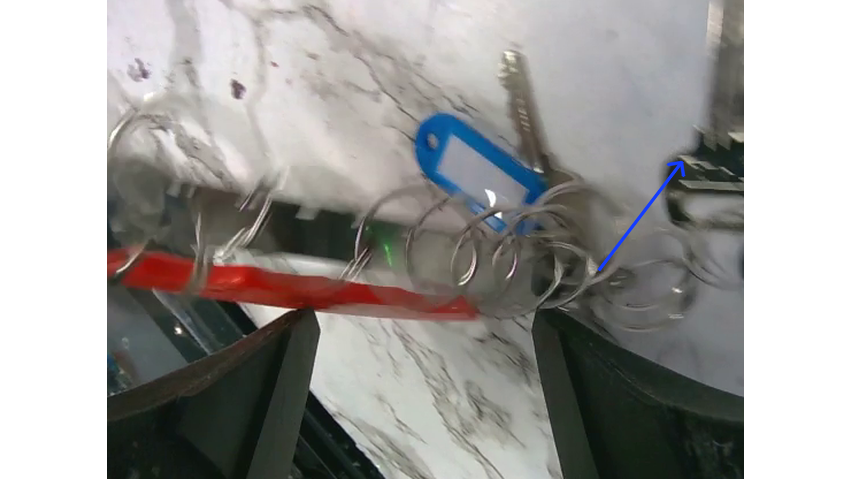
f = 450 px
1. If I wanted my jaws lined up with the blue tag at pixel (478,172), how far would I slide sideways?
Right by 18 mm.
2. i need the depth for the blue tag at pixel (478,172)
Approximately 140 mm.
